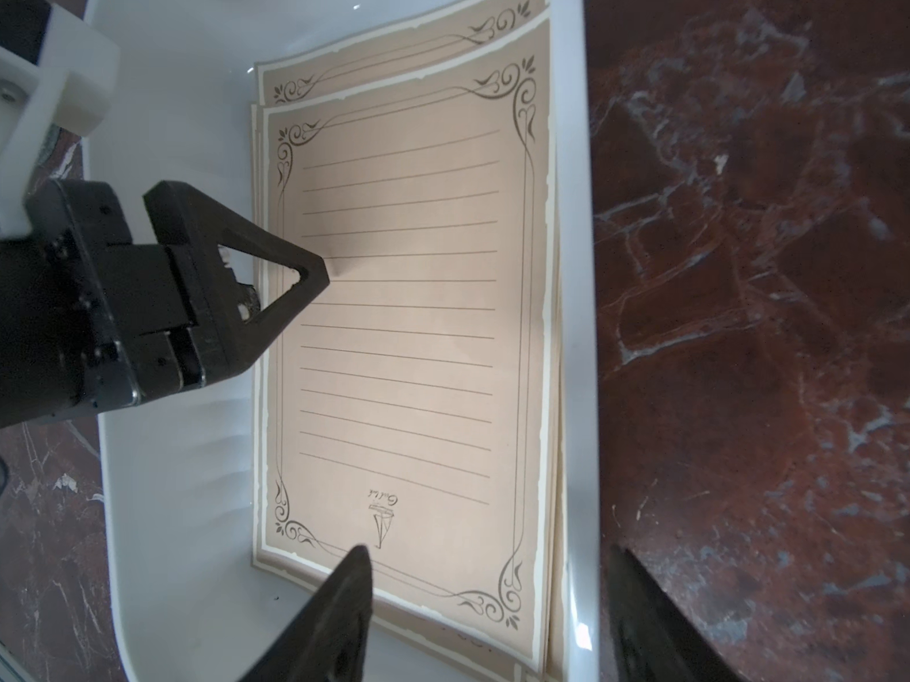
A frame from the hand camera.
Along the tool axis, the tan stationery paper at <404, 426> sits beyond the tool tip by 9.9 cm.
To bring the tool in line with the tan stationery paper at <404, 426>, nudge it left.
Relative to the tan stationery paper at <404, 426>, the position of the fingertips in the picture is lower.
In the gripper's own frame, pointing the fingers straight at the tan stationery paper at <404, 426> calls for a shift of 4.4 cm to the left and 3.9 cm down.
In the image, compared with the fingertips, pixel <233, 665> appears lower.
